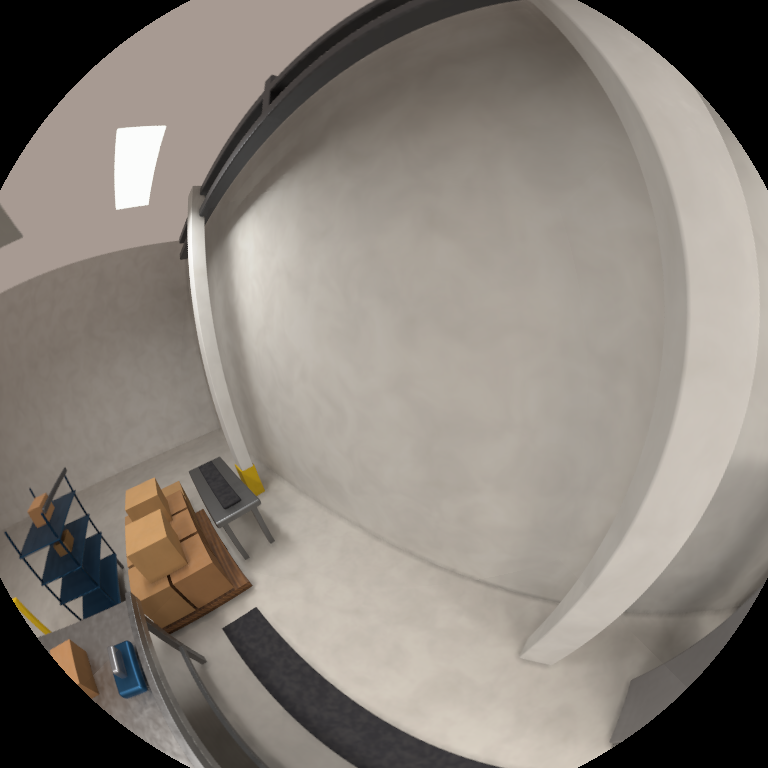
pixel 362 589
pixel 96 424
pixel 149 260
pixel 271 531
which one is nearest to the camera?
pixel 362 589

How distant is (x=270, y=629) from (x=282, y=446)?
81.81 inches

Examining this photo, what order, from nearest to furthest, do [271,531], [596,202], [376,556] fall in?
[596,202], [376,556], [271,531]

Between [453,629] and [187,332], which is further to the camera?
[187,332]

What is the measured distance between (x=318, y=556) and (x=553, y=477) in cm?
211.5

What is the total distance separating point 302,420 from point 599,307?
238.4cm

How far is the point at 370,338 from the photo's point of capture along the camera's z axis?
1.525 m

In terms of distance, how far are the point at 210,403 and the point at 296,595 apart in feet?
16.636

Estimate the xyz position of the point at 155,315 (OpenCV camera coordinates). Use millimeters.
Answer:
(-4889, -1466, 3884)

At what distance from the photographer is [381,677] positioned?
2.916 feet

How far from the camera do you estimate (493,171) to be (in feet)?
2.583

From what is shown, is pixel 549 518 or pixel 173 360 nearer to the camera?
pixel 549 518

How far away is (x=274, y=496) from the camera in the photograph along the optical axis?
2.944 meters

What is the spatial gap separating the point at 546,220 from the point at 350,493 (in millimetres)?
2441

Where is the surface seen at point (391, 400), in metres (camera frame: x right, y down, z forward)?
(0.046, 0.100, 1.570)

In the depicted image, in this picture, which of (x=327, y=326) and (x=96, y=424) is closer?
(x=327, y=326)

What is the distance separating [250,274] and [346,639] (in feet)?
10.969

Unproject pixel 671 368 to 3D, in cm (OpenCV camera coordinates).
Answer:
(69.6, -3.8, 34.5)

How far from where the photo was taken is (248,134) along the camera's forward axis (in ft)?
3.504

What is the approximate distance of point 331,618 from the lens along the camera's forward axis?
1382mm

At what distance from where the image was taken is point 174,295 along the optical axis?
4.162 m

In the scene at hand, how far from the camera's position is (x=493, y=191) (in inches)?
32.68

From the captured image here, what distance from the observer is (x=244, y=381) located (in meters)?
3.136
